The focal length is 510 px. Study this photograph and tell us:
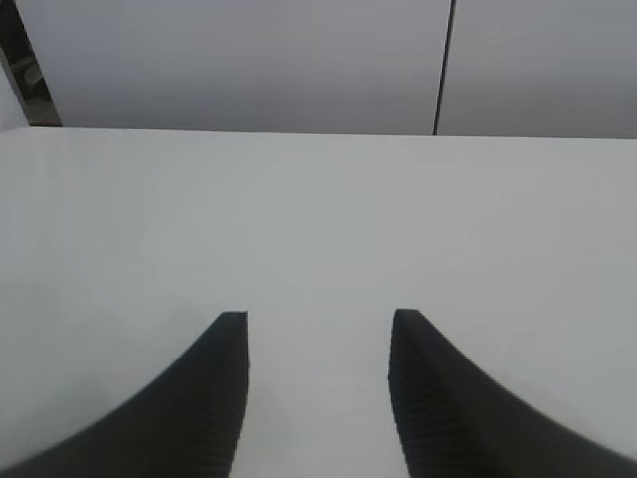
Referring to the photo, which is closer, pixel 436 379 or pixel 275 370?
pixel 436 379

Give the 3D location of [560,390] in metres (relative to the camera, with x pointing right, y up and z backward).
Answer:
(0.119, -0.083, -0.260)

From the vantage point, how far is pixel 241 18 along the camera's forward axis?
47.7cm

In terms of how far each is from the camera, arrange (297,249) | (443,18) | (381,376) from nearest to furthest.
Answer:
(381,376) → (297,249) → (443,18)

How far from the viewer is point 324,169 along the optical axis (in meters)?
0.415

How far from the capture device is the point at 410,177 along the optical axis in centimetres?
40.4

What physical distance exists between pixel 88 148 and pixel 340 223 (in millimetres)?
240

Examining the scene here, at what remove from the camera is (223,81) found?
1.701 feet

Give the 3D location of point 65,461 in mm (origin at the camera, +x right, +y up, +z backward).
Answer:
(-32, -29, -64)

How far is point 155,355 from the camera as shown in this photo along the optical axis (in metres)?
0.283

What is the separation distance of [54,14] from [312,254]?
35.8 cm

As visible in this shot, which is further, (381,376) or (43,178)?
(43,178)

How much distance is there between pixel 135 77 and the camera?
522mm

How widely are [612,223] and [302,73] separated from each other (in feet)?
1.003

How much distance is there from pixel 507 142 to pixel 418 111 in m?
0.114

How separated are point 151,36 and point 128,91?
68 millimetres

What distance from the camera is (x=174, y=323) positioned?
0.299 metres

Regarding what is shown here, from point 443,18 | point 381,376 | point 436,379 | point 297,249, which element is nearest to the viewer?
point 436,379

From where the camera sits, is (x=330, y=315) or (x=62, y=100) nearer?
(x=330, y=315)

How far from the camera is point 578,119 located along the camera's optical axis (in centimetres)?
52.1

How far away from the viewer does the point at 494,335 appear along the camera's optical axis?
0.288 m

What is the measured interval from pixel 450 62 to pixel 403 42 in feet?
0.164

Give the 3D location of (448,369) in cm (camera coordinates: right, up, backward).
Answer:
(2.2, -2.5, -9.1)
